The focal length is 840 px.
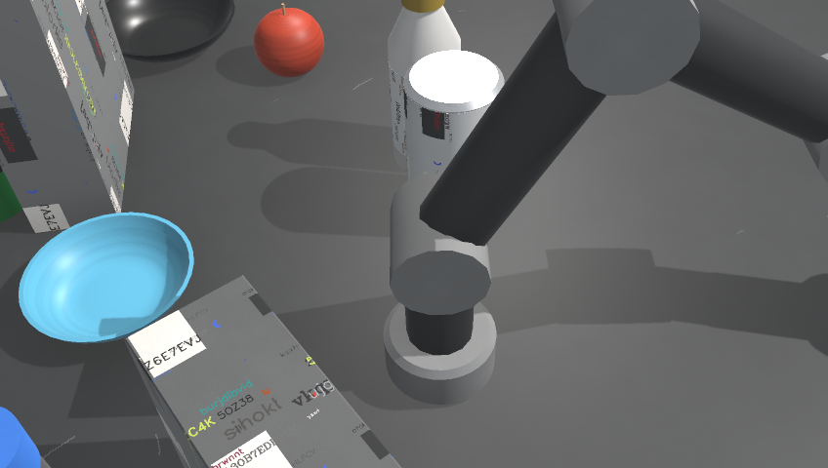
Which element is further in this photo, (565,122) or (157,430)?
(157,430)

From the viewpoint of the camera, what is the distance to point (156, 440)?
506 mm

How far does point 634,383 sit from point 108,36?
0.488 metres

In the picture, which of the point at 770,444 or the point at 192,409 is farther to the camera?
the point at 770,444

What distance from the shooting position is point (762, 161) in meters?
0.660

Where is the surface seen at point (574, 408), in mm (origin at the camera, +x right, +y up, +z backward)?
(98, -106, -512)

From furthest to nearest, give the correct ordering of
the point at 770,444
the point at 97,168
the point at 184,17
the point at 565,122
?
the point at 184,17
the point at 97,168
the point at 770,444
the point at 565,122

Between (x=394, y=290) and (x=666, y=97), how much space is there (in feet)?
1.274

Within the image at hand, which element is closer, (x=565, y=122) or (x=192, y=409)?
(x=192, y=409)

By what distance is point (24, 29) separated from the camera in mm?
510

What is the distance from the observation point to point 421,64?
0.555 metres

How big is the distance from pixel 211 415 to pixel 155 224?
0.283 metres

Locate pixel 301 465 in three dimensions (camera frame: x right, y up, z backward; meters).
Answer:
(-0.045, -0.092, -0.331)

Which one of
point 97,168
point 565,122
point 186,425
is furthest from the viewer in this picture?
point 97,168

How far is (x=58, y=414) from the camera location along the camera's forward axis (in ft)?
1.705

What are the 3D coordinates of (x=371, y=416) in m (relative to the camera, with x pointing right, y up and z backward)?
(-0.026, -0.112, -0.512)

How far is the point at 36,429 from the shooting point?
0.513 m

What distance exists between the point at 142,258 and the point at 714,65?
1.351 feet

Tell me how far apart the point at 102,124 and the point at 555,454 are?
1.312ft

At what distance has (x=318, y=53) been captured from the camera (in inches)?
28.90

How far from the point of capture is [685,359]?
534 mm

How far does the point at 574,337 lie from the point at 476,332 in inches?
3.04

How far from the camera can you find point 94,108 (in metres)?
0.606
